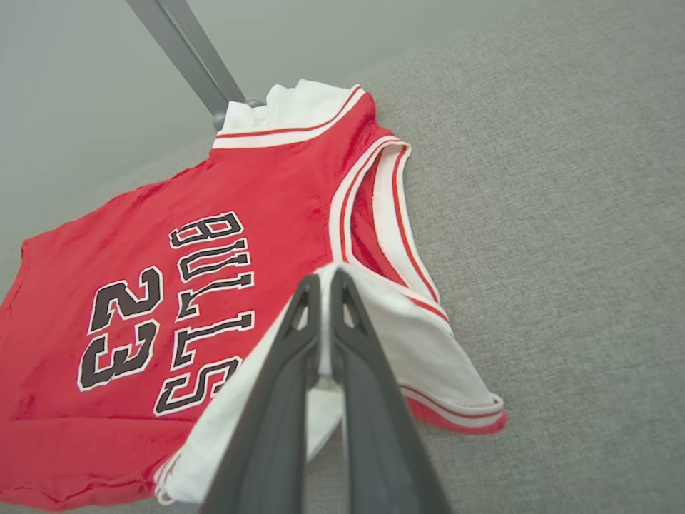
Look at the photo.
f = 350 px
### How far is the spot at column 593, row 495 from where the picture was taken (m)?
The depth is 0.153 meters.

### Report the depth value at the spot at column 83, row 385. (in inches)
9.8 inches, roughly.

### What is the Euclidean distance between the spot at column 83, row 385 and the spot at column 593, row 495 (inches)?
Approximately 12.5 inches.

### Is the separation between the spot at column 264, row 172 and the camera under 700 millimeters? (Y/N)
Y

